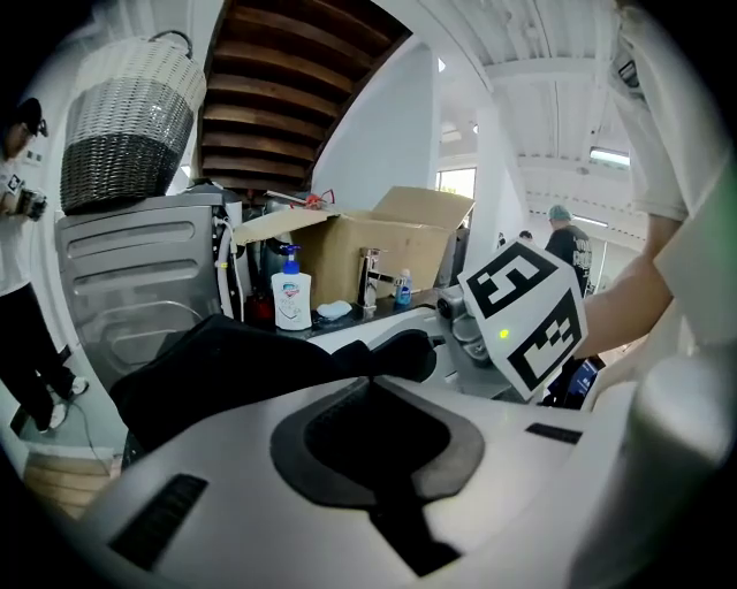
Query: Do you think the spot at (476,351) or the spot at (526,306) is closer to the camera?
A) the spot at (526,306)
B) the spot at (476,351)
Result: A
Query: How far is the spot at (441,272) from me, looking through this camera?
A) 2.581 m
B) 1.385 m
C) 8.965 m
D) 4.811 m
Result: B
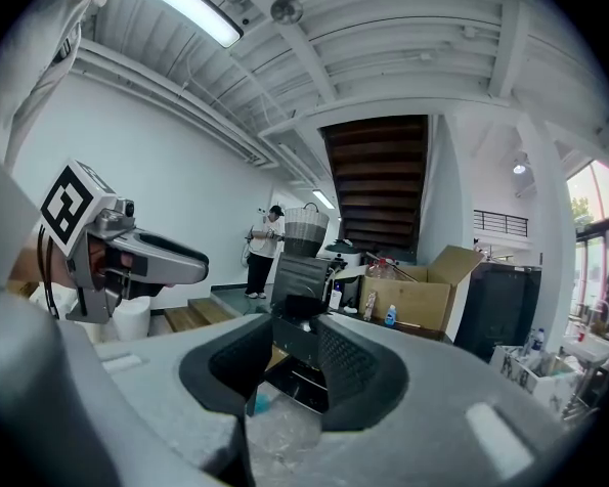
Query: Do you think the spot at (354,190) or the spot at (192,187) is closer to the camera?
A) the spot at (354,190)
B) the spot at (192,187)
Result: B
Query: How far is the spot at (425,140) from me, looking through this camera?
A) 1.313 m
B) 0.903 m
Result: A
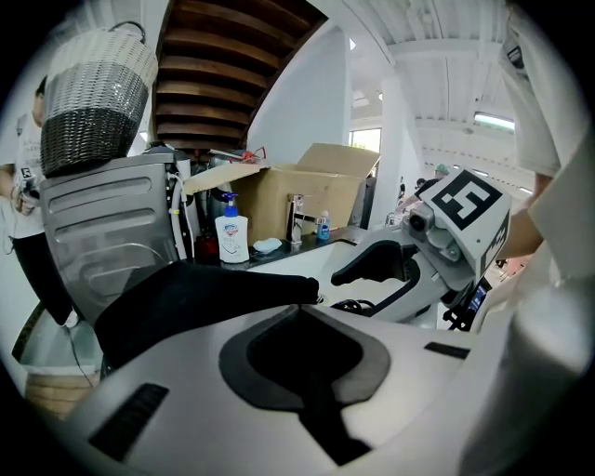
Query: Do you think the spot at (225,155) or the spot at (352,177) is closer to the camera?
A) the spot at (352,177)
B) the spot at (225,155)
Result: A
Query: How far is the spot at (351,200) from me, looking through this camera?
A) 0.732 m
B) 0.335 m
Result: A
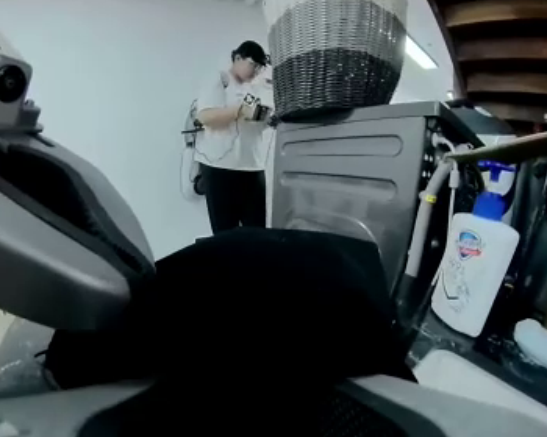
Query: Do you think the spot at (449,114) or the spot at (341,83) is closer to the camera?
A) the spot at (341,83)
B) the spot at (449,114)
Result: B
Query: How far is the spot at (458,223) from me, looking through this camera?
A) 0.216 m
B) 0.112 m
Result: A
